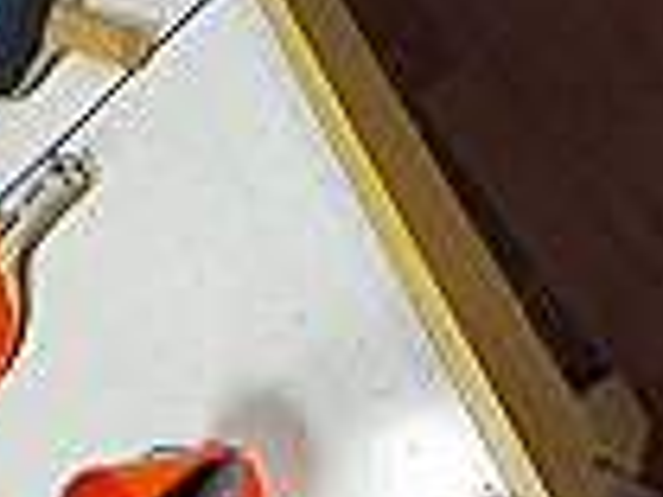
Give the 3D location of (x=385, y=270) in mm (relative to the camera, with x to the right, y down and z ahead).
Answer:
(26, 10, 275)

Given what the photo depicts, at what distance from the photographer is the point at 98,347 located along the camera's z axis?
377 millimetres

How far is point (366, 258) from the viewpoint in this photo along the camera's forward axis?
11.04 inches

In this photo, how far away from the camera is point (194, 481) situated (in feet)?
0.36

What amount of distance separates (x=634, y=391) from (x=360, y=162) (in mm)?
810

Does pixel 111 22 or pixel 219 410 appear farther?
pixel 111 22

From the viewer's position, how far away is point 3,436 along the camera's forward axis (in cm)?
42.4

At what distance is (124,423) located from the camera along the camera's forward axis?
360mm

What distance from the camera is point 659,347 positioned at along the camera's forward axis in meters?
0.88

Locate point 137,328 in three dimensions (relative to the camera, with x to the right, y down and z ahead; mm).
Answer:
(-121, 50, 360)

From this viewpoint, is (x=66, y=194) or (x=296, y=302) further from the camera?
(x=66, y=194)

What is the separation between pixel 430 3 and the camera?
1.11 m

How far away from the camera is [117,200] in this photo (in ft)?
1.24

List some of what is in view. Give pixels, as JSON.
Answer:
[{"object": "orange bowl", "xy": [137, 493]}]

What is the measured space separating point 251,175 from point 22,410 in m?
0.25

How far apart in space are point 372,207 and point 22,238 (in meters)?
0.27

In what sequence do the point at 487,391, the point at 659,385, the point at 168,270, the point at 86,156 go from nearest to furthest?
the point at 487,391
the point at 168,270
the point at 86,156
the point at 659,385

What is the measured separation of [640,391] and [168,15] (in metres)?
0.86
